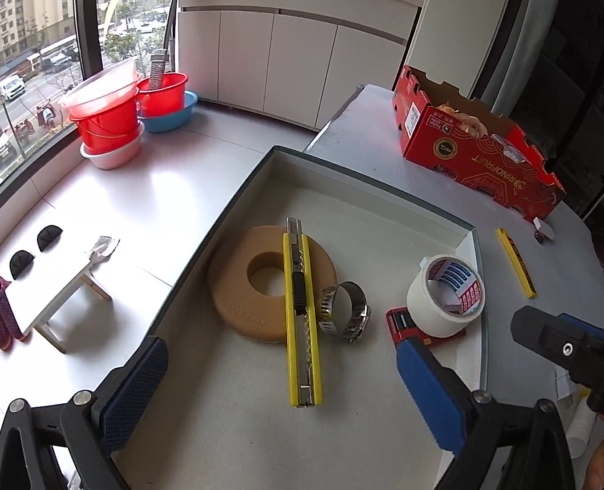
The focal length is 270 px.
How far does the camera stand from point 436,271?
7.33 inches

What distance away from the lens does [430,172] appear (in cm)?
34.1

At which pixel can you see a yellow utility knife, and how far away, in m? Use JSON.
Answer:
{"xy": [302, 313], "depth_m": 0.152}

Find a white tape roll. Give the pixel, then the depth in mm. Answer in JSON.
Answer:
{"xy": [445, 295], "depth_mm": 187}

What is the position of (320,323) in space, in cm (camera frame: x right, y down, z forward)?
(1.2, 4.7, 15.9)

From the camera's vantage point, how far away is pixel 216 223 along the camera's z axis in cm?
17.0

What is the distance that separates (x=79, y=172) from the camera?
94.8cm

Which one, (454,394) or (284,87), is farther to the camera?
(284,87)

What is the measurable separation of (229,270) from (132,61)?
3.787 feet

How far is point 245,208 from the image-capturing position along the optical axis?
21.1 cm

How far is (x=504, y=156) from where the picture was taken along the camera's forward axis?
0.28 metres

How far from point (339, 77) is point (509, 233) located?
1015mm

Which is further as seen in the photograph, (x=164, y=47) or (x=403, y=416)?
(x=164, y=47)

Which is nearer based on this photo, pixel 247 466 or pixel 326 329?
pixel 247 466

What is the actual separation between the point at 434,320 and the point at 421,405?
0.09m

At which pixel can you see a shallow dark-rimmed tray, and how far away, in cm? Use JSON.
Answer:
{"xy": [221, 226], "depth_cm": 17.4}

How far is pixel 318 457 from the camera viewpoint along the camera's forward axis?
0.12 m

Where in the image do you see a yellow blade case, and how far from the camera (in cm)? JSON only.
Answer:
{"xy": [515, 261], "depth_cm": 26.5}

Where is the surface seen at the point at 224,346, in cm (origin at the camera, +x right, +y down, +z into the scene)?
(-4.7, 6.2, 15.3)

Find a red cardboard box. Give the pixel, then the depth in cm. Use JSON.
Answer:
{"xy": [472, 154], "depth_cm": 30.4}

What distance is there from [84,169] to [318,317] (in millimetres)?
1381

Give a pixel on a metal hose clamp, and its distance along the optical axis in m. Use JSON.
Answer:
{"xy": [344, 308], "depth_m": 0.182}

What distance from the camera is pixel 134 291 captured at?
70.0 centimetres
